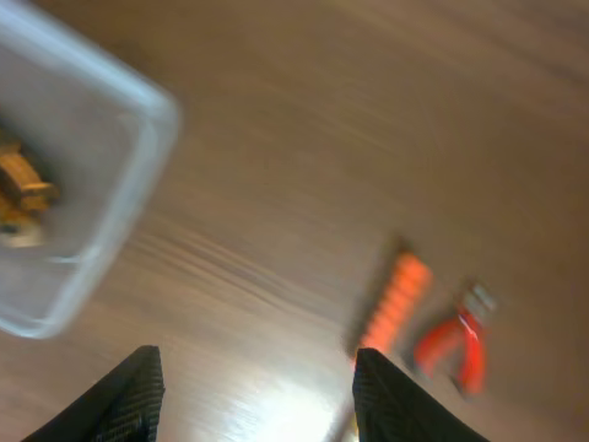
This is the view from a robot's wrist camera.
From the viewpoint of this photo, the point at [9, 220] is 30.6 cm away.
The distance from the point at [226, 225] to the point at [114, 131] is 12.8 cm.
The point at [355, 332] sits 39.7 cm from the camera.
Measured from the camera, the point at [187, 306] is 36.3 cm away.
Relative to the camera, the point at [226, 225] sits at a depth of 36.2 cm.
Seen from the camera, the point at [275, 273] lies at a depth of 37.5 cm.
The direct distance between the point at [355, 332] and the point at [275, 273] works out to 10.0 cm.
